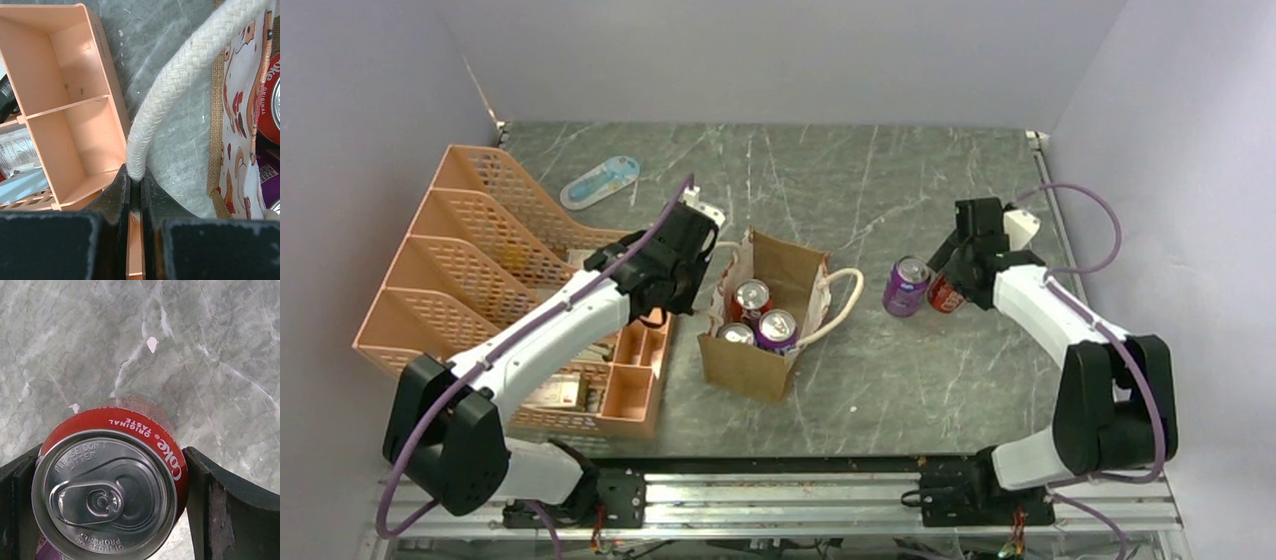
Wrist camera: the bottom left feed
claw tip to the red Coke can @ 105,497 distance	4 cm
